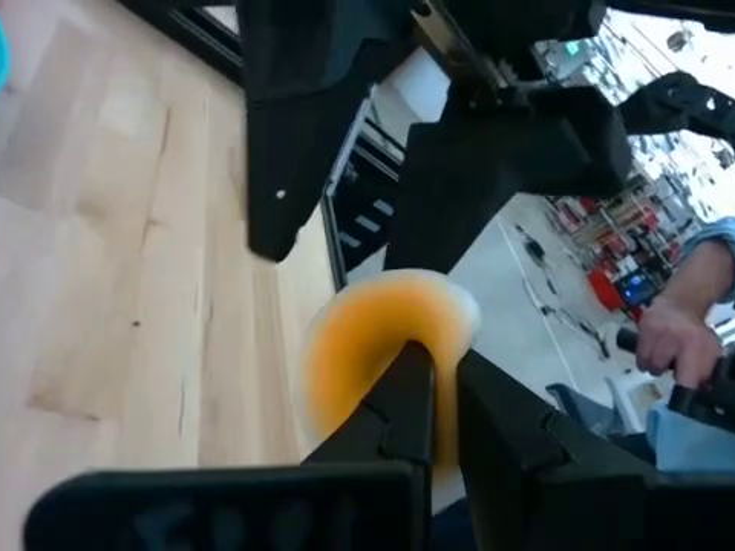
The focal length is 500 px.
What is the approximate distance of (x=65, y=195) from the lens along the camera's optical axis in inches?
13.05

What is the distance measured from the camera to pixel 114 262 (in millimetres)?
330

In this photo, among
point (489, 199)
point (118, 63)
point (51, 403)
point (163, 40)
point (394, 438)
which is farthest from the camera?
point (163, 40)

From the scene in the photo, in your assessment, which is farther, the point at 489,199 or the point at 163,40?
the point at 163,40

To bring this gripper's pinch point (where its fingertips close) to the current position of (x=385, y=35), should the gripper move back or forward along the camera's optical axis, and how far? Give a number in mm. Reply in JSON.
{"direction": "forward", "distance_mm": 22}

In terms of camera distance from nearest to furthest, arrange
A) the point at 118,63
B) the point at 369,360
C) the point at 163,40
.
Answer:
1. the point at 369,360
2. the point at 118,63
3. the point at 163,40

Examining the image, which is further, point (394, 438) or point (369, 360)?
point (369, 360)

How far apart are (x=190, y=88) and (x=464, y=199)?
43.6cm

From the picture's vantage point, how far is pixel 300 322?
0.43 meters

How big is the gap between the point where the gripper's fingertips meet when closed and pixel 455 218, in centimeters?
5.8

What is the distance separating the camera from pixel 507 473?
0.07m

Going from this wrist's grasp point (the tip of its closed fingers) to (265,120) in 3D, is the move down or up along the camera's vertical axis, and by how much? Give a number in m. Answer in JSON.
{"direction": "up", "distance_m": 0.055}

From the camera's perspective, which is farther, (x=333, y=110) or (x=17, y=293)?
(x=17, y=293)

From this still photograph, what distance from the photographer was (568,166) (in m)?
0.16

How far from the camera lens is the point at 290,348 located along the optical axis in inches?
15.77

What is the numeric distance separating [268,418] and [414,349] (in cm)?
27.1

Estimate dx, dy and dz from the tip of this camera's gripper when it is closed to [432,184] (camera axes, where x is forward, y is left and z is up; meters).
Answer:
(0.051, -0.003, 0.049)

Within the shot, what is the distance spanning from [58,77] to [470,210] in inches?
14.65

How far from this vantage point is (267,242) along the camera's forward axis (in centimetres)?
12.1

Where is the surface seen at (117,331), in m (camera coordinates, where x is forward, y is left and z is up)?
(0.305, 0.149, -0.033)

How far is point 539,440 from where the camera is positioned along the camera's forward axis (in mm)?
65

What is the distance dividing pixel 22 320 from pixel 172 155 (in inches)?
7.85

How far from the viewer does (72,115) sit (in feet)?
1.22

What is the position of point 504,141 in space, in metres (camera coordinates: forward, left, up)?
(0.154, -0.043, 0.042)

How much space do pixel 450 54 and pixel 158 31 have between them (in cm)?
47.0

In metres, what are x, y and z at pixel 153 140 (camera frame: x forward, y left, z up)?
(0.422, 0.175, 0.112)

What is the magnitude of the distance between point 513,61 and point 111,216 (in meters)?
0.29
